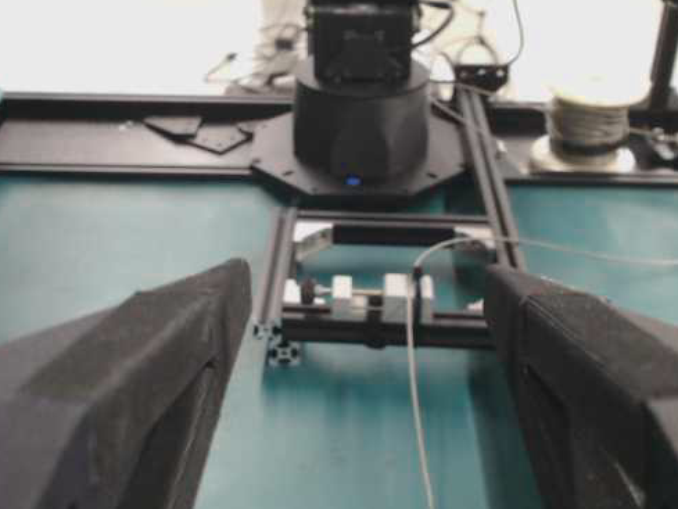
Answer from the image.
Depth to the spot at (663, 391), please. Tell me briefly.
Answer: Looks like 96 mm.
Of the two, the spot at (664, 53) and the spot at (332, 365), which one is farther back? Tell me briefly.
Answer: The more distant is the spot at (664, 53).
How far into the scene is the spot at (160, 187), counting from the camera? Tell me briefly.
Answer: About 805 mm from the camera.
Farther one, the spot at (447, 79) or the spot at (574, 401)? Tell me briefly.
Answer: The spot at (447, 79), I'd say.
what depth is the spot at (325, 314) at
Tell me briefly.
Answer: About 585 mm.
Measure the spot at (663, 391) to the spot at (332, 365), straight line. Tell me briefly.
Answer: It comes to 500 mm.
